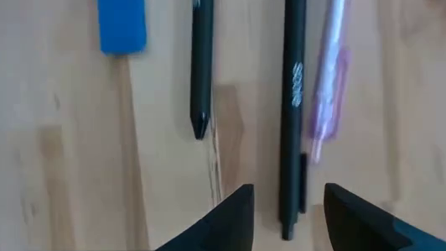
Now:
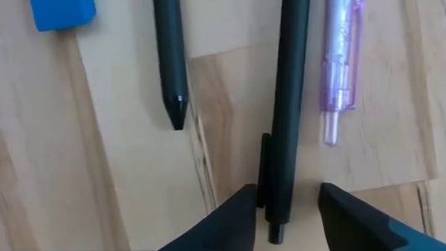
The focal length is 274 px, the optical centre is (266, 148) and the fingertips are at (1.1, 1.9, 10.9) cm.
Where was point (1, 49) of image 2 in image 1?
[71, 61]
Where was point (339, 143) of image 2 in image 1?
[320, 164]
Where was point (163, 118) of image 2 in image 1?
[188, 130]
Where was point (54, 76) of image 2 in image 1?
[106, 86]
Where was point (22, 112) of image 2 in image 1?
[78, 111]
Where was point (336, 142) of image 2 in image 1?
[318, 163]
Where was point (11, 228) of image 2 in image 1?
[54, 214]
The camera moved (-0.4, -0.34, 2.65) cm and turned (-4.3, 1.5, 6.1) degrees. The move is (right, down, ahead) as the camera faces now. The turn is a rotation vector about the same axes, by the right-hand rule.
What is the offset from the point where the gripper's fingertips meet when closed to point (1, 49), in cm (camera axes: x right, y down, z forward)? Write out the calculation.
Same point in image 1: (71, 61)
Lens distortion: small
With the camera's turn undone = (71, 61) rotated by (4.3, -1.5, -6.1) degrees = (45, 59)
Shift in x = 45 - 1 = 44 px
Pixels from centre = 45 - 266 = -221 px
Depth = (focal length * move right - pixels from centre * move ahead) / shift = (274 * (-0.4) - (-221) * 2.65) / 44 = (-109.6 - (-585.65)) / 44 = 476.05 / 44 = 10.8 cm
Right of the camera: about -10.6 cm
Down from the camera: about -3.9 cm
From the fingertips = (right, down, depth) - fingertips = (-10.6, -3.9, 10.8) - (1.1, 1.9, 10.9) = (-11.7, -5.8, -0.1) cm
Between the fingers? no
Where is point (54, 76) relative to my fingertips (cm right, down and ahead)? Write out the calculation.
Same point in image 1: (106, 86)
Lens distortion: small
With the camera's turn undone = (106, 86) rotated by (4.3, -1.5, -6.1) degrees = (86, 81)
Shift in x = 86 - 54 = 32 px
Pixels from centre = 86 - 266 = -180 px
Depth = (focal length * move right - pixels from centre * move ahead) / shift = (274 * (-0.4) - (-180) * 2.65) / 32 = (-109.6 - (-477)) / 32 = 367.4 / 32 = 11.5 cm
Right of the camera: about -9.1 cm
Down from the camera: about -3.0 cm
From the fingertips = (right, down, depth) - fingertips = (-9.1, -3.0, 11.5) - (1.1, 1.9, 10.9) = (-10.2, -4.9, 0.6) cm
Between the fingers? no
